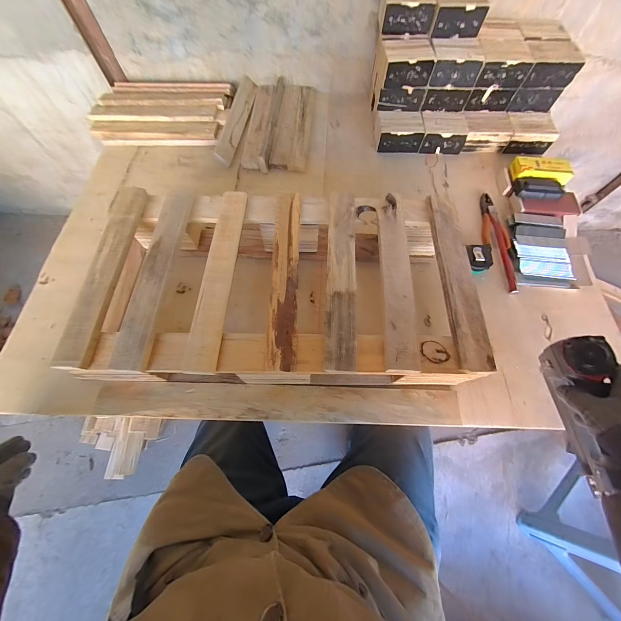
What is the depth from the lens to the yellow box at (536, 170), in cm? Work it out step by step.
Opposite edges: (508, 167), (573, 173)
Real size parallel to the image plane ~ 16.2 cm
Size in pixels = sqrt((573 - 508)**2 + (173 - 167)**2) = 65 px
Focal length ~ 270 px
Depth = focal length * real size / size in pixels = 270 * 16.2 / 65 = 67.3 cm
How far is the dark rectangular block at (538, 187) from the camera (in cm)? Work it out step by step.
Opposite edges: (512, 188), (564, 189)
Real size parallel to the image plane ~ 12.8 cm
Size in pixels = sqrt((564 - 512)**2 + (189 - 188)**2) = 52 px
Depth = focal length * real size / size in pixels = 270 * 12.8 / 52 = 66.5 cm
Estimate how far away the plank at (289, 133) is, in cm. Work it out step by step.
Opposite edges: (301, 86), (287, 170)
Real size parallel to the image plane ~ 25.2 cm
Size in pixels = sqrt((301 - 287)**2 + (170 - 86)**2) = 85 px
Depth = focal length * real size / size in pixels = 270 * 25.2 / 85 = 80.0 cm
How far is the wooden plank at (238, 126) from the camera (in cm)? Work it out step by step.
Opposite edges: (251, 80), (220, 162)
Real size parallel to the image plane ~ 25.9 cm
Size in pixels = sqrt((251 - 220)**2 + (162 - 80)**2) = 88 px
Depth = focal length * real size / size in pixels = 270 * 25.9 / 88 = 79.5 cm
